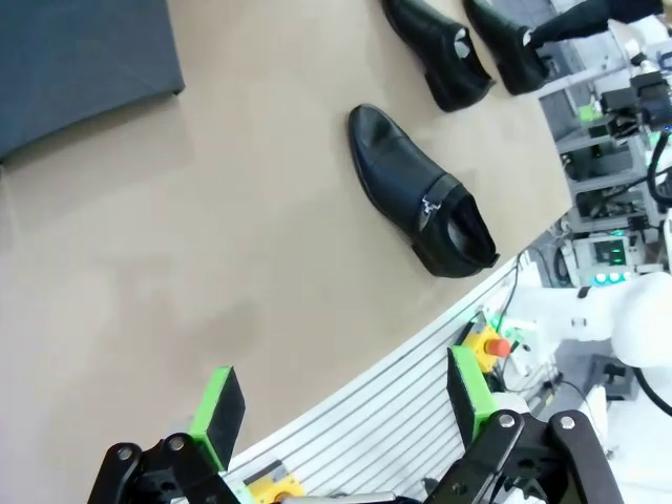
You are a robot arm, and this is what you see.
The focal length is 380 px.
Question: The spot at (x=363, y=40) and the spot at (x=545, y=131): which of them is farther from the lens?
Answer: Farther: the spot at (x=545, y=131)

Question: How much more distant than the spot at (x=543, y=482) is the spot at (x=192, y=211)?
Answer: Around 0.31 m, I think.

Question: Is the spot at (x=300, y=54) nearer than 0.2 m to the camera or not? Return a boolean.
Answer: False

Question: Which is the far one, the spot at (x=186, y=487) or the spot at (x=142, y=421)?
Answer: The spot at (x=142, y=421) is further.

Question: What's the as-the-crow-flies distance from the spot at (x=363, y=40) to the spot at (x=192, y=211)?
Answer: Best guess: 0.37 m.

Question: Roughly how far is the spot at (x=142, y=421) from the spot at (x=543, y=482) in the actual scene?
Answer: Best guess: 0.40 m.

Question: Let me check the distance from the spot at (x=300, y=54) to the spot at (x=186, y=487).
Answer: I'd say 0.51 m.

